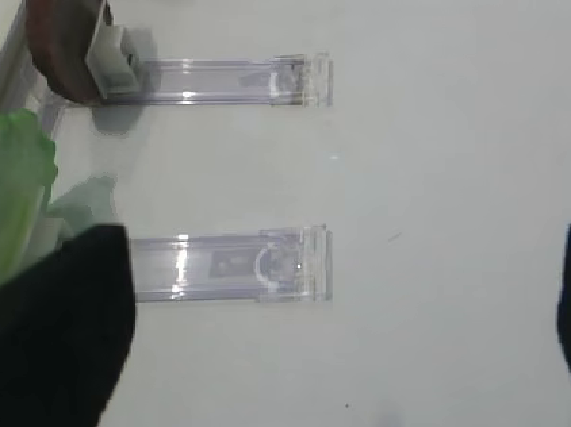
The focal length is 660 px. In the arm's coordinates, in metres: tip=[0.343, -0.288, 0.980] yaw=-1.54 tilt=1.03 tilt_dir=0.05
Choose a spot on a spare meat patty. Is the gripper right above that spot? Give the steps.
Spare meat patty: at (62, 23)
Going straight down, the gripper lands: below the image
Gap right in the image ≈ -0.152 m
Gap up in the image ≈ 0.203 m
Image right, in the arm's axes = (cos(yaw), sin(yaw)) = (cos(-1.54), sin(-1.54)) = (0.031, -1.000)
Image up, in the arm's axes = (-sin(yaw), cos(yaw)) = (1.000, 0.031)
Move = gap right × image right + gap up × image up = -0.152 × (0.031, -1.000) + 0.203 × (1.000, 0.031) = (0.198, 0.158) m
New position = tip + move = (0.343, -0.288) + (0.198, 0.158) = (0.541, -0.130) m
Distance to move = √(0.198² + 0.158²) = 0.253 m
Lined up (within 0.02 m)? 0.253 ≥ 0.02, so no
